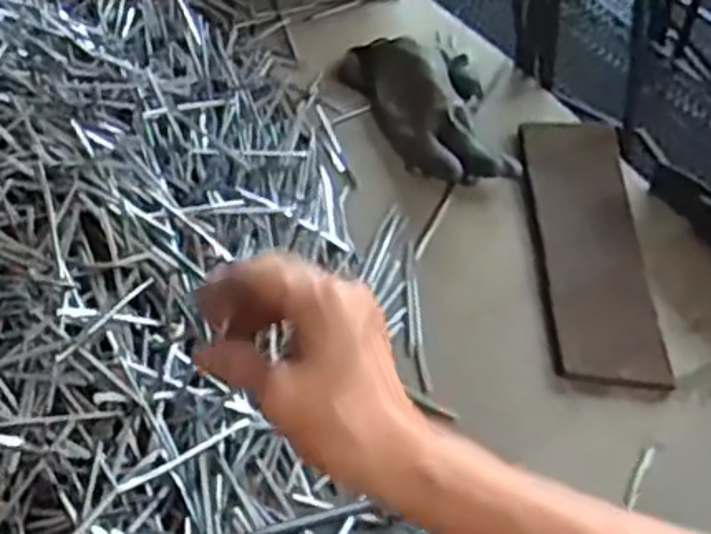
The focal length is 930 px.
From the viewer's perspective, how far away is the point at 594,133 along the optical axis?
826 mm

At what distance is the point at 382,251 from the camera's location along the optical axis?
77.1 cm

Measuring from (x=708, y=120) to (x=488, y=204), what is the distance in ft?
1.28

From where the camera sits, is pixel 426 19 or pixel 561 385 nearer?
pixel 561 385

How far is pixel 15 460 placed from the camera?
573 mm

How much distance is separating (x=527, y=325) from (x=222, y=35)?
0.38 metres

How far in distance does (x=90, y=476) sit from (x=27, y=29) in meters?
0.39

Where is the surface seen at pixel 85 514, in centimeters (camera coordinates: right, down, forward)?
(-17.0, 15.6, 57.8)

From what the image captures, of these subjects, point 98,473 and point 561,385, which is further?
point 561,385

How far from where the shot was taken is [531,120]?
2.789ft

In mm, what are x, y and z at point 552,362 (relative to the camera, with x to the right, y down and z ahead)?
(146, 71, 727)

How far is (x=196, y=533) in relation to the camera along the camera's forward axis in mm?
614

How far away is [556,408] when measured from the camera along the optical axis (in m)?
0.71

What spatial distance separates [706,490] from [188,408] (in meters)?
0.37

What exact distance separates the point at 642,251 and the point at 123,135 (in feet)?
1.41

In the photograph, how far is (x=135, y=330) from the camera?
663 mm

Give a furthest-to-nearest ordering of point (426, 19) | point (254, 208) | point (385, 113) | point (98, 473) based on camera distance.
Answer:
point (426, 19), point (385, 113), point (254, 208), point (98, 473)

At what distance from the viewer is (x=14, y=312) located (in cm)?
62.0

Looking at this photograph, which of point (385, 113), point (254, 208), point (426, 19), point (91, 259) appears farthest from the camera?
point (426, 19)

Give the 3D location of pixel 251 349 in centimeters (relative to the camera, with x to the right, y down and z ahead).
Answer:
(-5.0, 3.9, 44.4)

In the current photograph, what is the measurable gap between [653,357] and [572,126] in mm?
213

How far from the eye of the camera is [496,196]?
0.80 metres

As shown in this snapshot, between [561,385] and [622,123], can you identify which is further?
[622,123]
